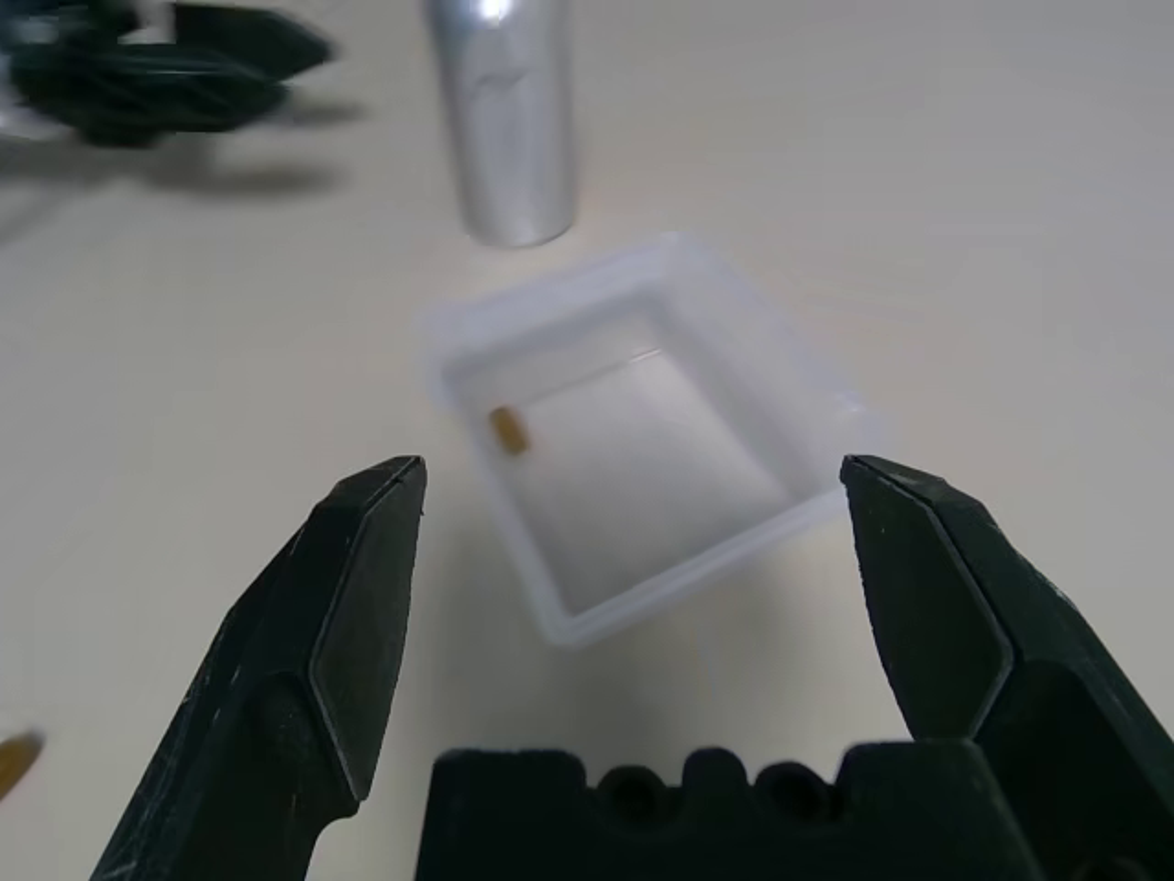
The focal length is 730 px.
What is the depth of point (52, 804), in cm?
18.2
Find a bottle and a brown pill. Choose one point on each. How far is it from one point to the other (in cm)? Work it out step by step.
Bottle: at (503, 50), depth ≈ 26.4 cm
Brown pill: at (507, 423), depth ≈ 25.4 cm
Offset in the image plane ≈ 13.7 cm
Depth offset = 26.4 - 25.4 = 1.0 cm
Distance = √(offset in the image plane² + depth offset²) = √(13.7² + 1.0²) = 13.7 cm
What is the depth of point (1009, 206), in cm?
33.2
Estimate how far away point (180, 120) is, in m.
0.298
